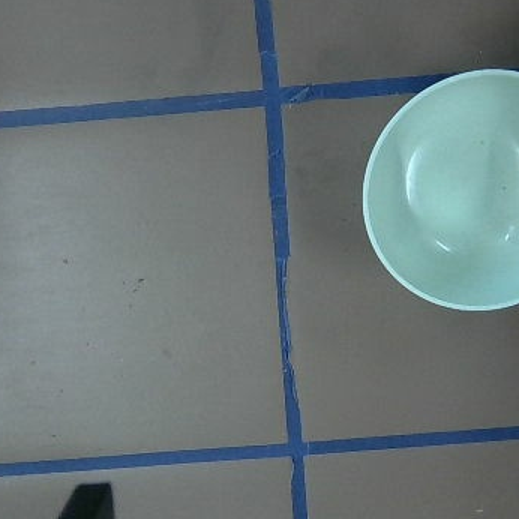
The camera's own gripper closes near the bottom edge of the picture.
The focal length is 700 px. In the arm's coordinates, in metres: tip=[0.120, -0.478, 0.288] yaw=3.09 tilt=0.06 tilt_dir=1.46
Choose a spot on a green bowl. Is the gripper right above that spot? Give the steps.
Green bowl: pixel (485, 182)
Spot straight below the gripper: (290, 254)
Offset right in the picture ≈ 0.123 m
Offset up in the picture ≈ 0.044 m
Picture right, in the arm's axes = (cos(yaw), sin(yaw)) = (cos(3.09), sin(3.09)) = (-0.999, 0.052)
Picture up, in the arm's axes = (-sin(yaw), cos(yaw)) = (-0.052, -0.999)
Move = offset right × picture right + offset up × picture up = 0.123 × (-0.999, 0.052) + 0.044 × (-0.052, -0.999) = (-0.125, -0.038) m
Goal = tip + move = (0.120, -0.478) + (-0.125, -0.038) = (-0.005, -0.516) m
Distance to move = √((-0.125)² + (-0.038)²) = 0.131 m
Lined up (within 0.02 m)? 0.131 ≥ 0.02, so no
